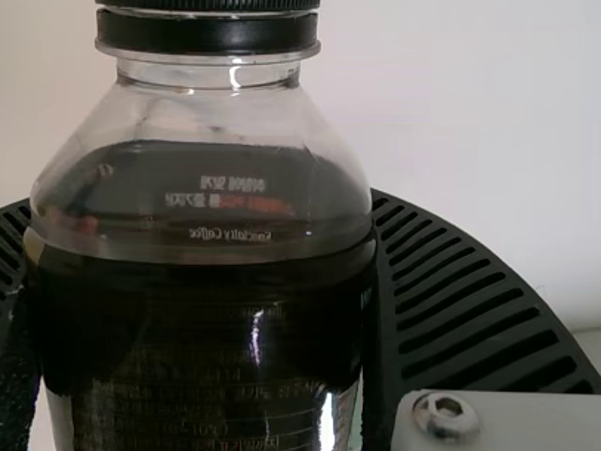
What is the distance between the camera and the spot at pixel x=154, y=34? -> About 86 mm
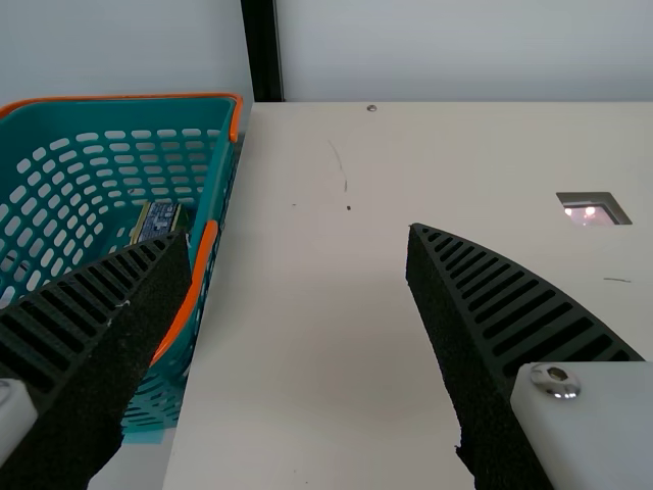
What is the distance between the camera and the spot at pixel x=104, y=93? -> About 611 mm
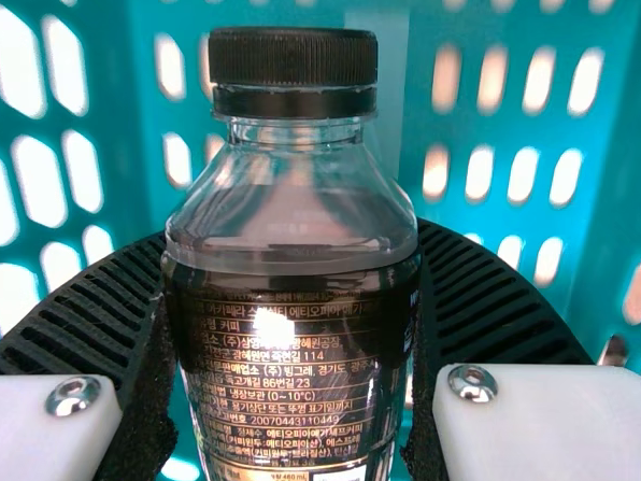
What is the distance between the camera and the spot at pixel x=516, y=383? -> About 68 mm
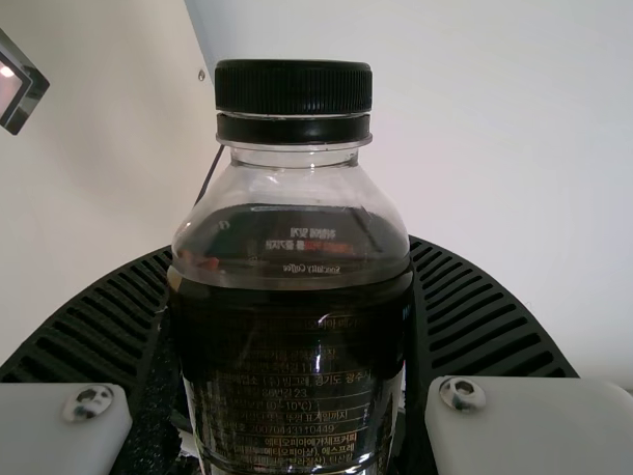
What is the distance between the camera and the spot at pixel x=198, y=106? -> About 569 mm
